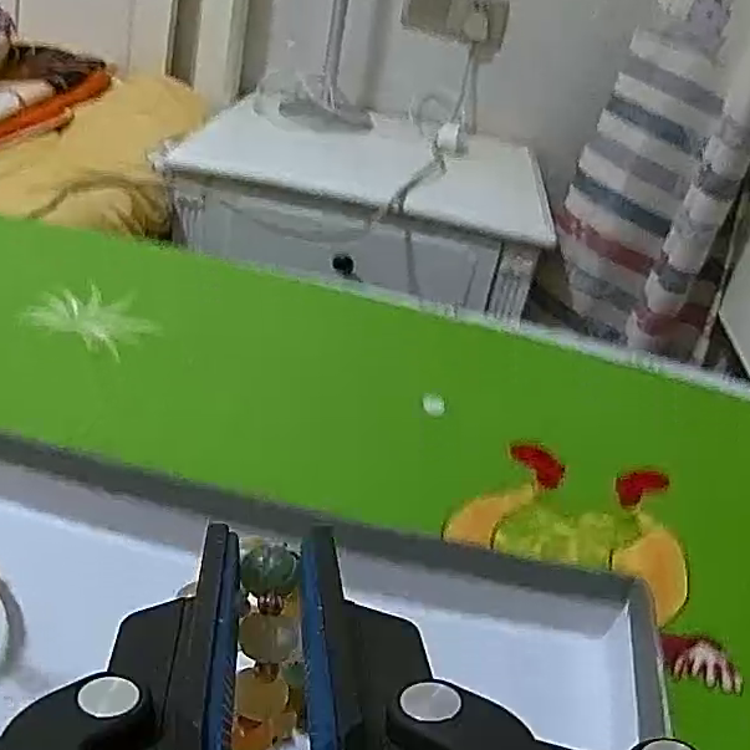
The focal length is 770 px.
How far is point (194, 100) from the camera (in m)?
1.233
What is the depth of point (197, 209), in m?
1.027
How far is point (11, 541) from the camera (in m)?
0.241
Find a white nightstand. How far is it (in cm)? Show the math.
Position in the image: (265, 190)
Opposite edges: (164, 157), (554, 240)
Apparent size = √((554 - 164)² + (240 - 157)²) = 399 px
Physical size ≈ 53.0 cm
Depth = focal length × physical size / apparent size = 770 × 53.0 / 399 = 102.3 cm
